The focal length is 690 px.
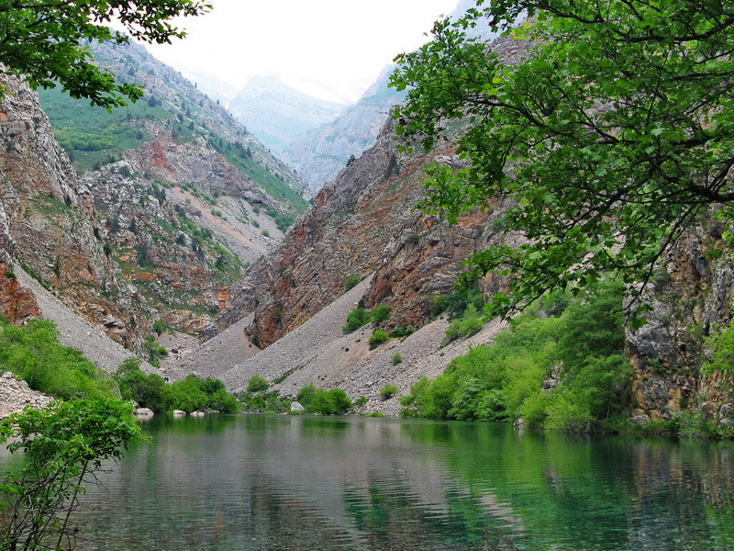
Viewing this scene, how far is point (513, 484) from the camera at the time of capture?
22.6 metres

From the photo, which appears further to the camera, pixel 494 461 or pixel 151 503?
pixel 494 461

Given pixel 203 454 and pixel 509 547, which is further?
pixel 203 454

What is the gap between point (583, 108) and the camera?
421 inches

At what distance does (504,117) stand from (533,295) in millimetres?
3024

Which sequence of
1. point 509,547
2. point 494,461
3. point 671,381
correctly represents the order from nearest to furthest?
point 509,547 → point 494,461 → point 671,381

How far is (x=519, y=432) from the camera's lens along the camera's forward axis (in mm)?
51595

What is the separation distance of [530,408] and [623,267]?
48460 millimetres

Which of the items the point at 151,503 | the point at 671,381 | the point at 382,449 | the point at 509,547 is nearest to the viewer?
the point at 509,547

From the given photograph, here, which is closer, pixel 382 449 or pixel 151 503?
pixel 151 503

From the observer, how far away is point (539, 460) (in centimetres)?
3003

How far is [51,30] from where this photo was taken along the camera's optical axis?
8.91m

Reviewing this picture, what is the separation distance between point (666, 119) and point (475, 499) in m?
13.0

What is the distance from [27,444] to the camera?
10346mm

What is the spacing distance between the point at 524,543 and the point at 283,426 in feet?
162

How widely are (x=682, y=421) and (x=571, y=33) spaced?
39.4 m

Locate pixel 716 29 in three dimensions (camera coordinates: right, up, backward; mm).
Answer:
(4692, 3299, -9290)

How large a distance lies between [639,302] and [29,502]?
31.5 ft

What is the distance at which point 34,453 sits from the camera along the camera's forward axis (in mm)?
10627

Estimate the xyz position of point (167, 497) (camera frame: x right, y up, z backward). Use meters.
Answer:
(-5.79, -6.43, -19.83)

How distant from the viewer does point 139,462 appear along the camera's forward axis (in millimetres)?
28329

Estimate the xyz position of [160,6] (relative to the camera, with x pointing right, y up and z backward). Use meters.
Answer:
(-2.95, 3.83, -9.75)

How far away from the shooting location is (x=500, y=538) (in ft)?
48.1
